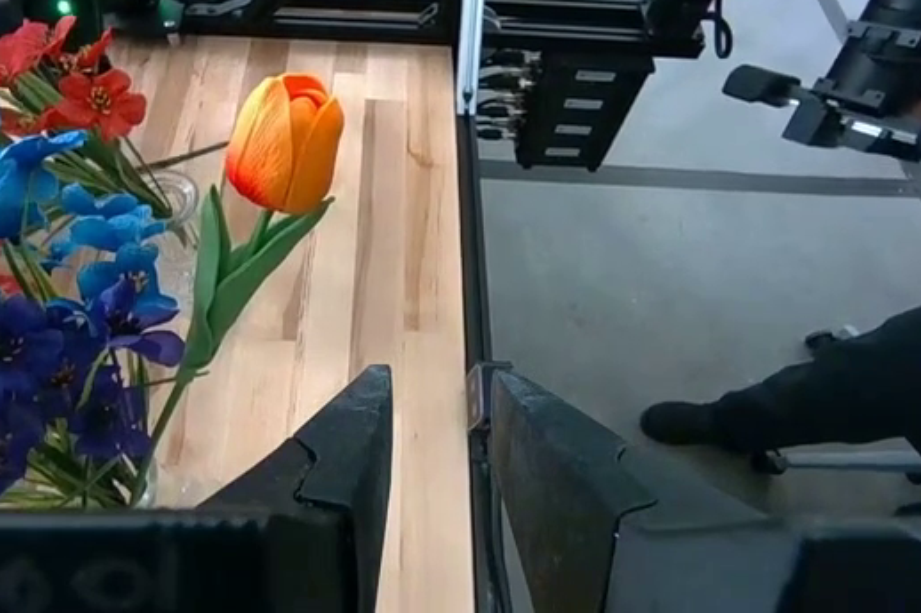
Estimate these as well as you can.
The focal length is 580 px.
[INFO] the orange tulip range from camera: 6.7 inches
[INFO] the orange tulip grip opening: 1.2 inches
